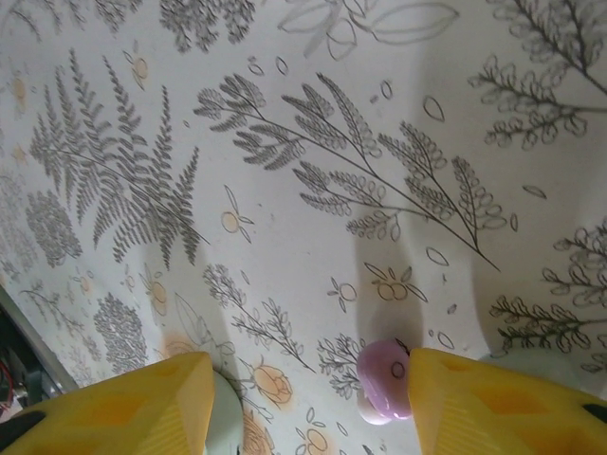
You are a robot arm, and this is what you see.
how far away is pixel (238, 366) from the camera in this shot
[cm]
around 15.5 cm
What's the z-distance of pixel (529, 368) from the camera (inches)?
around 3.3 in
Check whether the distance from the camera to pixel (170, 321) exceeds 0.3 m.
no
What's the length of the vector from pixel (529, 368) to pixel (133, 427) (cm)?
around 8.4 cm
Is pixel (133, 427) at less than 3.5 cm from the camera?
no
